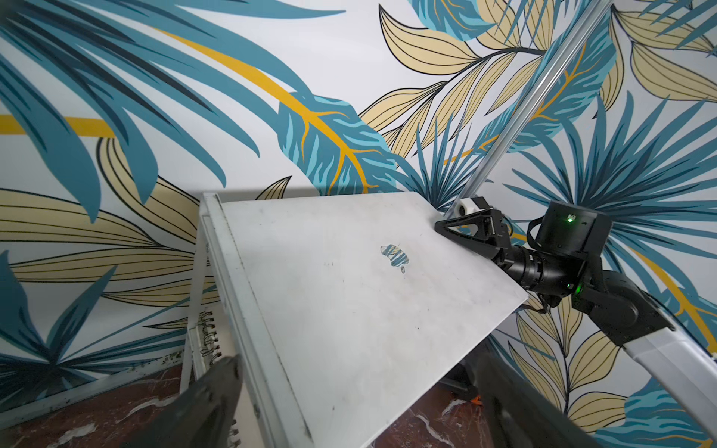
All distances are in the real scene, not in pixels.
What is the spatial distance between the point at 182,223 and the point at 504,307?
1.325ft

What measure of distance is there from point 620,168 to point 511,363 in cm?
57.4

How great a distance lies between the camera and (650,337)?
0.295 metres

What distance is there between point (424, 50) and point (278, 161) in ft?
0.928

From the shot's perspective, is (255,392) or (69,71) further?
(69,71)

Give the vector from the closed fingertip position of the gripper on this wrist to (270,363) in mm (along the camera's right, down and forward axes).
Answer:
(-52, 27, 53)

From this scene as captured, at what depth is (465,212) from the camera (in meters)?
0.427

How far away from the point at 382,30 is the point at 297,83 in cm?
13.6

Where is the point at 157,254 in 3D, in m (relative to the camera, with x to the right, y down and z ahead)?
(-0.263, 0.039, 0.329)

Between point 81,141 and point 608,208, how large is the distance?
3.035ft

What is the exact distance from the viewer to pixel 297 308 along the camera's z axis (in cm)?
18.5

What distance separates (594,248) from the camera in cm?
32.5

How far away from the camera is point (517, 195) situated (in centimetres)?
73.2

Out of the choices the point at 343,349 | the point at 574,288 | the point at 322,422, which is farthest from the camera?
the point at 574,288

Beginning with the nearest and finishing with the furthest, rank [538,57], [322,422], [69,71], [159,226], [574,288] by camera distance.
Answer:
1. [322,422]
2. [69,71]
3. [159,226]
4. [574,288]
5. [538,57]

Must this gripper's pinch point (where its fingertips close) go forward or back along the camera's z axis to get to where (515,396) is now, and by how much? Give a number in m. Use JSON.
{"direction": "back", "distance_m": 0.021}

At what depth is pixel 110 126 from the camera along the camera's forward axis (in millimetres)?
230

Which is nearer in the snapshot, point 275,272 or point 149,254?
point 275,272

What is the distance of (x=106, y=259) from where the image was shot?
0.294 m

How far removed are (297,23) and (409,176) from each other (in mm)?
385

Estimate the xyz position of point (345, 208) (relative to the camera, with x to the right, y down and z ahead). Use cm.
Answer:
(-1.6, -1.7, 31.3)

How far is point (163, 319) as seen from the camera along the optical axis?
0.398m

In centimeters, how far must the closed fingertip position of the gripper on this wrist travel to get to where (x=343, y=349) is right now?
8.7

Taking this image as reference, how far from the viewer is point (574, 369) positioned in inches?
25.95

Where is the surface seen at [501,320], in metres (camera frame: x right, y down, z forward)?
(0.151, 0.096, 0.263)

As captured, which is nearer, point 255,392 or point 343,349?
point 255,392

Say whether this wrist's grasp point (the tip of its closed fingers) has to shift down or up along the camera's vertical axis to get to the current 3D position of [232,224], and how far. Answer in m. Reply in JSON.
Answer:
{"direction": "up", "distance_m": 0.049}
